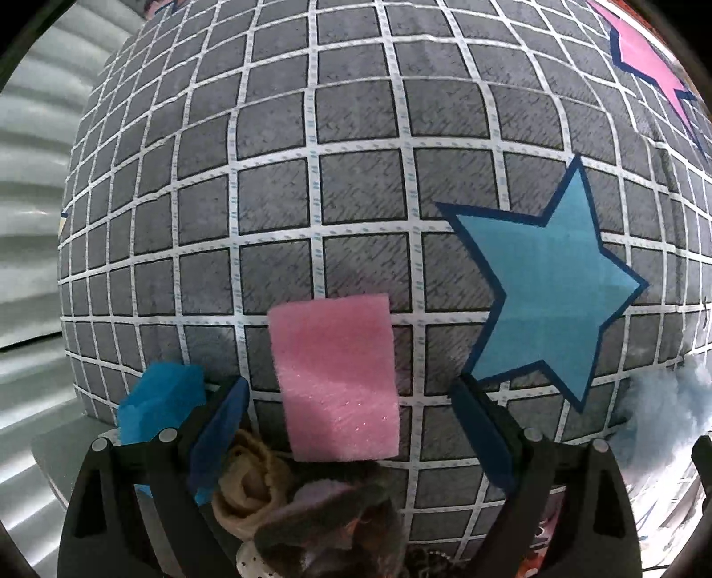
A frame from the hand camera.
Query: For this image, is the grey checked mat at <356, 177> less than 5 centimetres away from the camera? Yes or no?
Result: no
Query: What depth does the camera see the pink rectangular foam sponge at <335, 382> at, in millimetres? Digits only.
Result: 91
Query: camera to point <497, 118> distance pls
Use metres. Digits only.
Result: 0.081
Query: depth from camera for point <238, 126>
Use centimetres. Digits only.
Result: 10.1
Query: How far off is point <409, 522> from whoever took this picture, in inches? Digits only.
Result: 4.3
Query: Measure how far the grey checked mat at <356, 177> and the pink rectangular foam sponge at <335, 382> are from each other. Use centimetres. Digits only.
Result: 7.5
